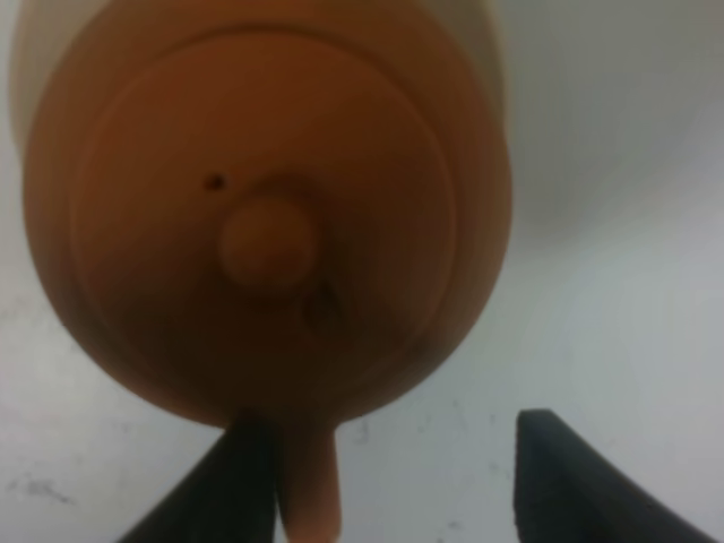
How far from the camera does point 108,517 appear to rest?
0.626 feet

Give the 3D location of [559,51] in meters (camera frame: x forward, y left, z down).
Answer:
(0.166, -0.046, -0.053)

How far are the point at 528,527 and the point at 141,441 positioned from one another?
0.112m

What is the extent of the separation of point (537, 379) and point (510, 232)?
4.4cm

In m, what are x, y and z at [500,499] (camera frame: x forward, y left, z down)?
(0.202, -0.040, 0.066)

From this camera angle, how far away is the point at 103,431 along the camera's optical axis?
7.23 inches

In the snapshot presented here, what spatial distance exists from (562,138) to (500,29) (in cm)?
3.1

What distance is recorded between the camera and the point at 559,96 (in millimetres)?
169

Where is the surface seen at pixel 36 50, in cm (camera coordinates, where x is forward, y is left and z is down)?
(15.3, 7.2, -4.9)

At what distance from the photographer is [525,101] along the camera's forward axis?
0.553ft

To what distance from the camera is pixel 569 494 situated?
3.77 inches

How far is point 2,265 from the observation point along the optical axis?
0.554 ft

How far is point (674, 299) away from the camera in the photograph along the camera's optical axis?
0.189 m

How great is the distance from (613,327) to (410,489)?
73 mm

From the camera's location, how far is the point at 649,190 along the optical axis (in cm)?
17.9

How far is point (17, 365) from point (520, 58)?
14.6 cm

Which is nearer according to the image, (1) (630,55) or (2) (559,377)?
(1) (630,55)

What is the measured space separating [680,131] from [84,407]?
0.168 meters

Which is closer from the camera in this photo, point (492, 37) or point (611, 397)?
point (492, 37)

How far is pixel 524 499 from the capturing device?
11.6 centimetres
